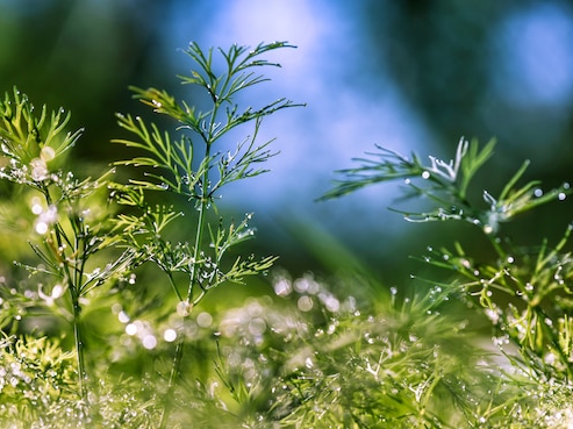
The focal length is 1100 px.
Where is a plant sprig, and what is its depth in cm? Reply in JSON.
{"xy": [57, 207], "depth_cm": 39.7}
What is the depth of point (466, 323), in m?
0.459
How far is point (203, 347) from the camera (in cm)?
52.0
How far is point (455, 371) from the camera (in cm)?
43.7
